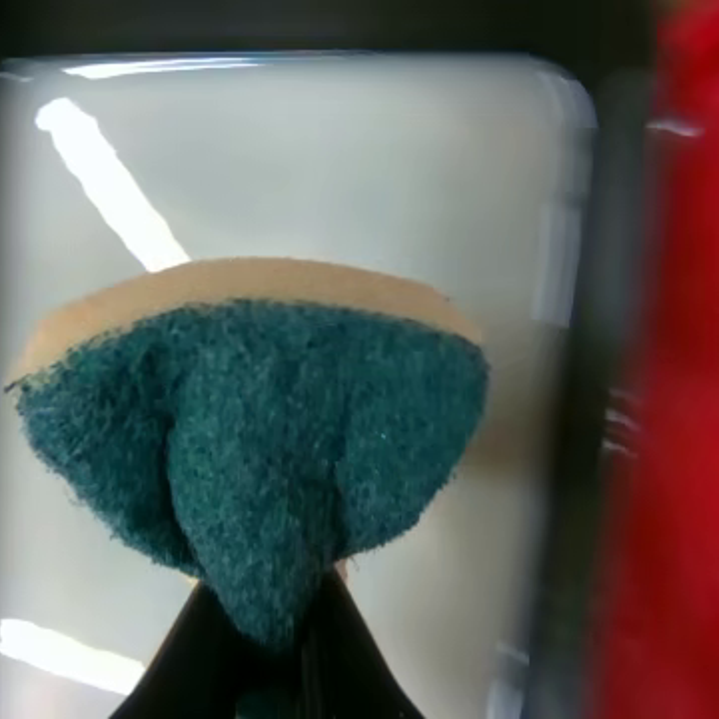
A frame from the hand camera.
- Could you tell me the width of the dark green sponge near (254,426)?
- about 4.1 cm
